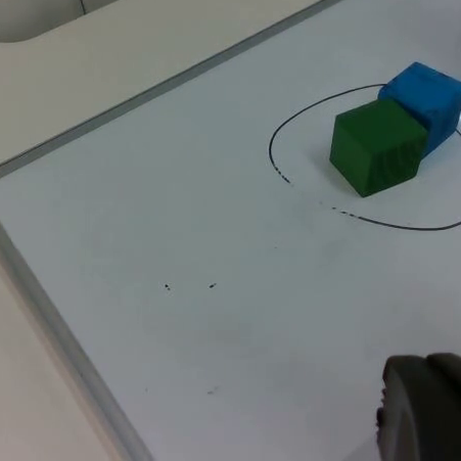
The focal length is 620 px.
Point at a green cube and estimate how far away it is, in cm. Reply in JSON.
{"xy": [380, 141], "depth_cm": 46.5}
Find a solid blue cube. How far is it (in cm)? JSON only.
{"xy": [427, 93], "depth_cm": 49.1}
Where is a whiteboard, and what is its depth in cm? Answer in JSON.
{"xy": [228, 313], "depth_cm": 44.2}
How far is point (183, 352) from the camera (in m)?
0.426
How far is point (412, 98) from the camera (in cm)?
48.9
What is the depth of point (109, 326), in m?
0.446
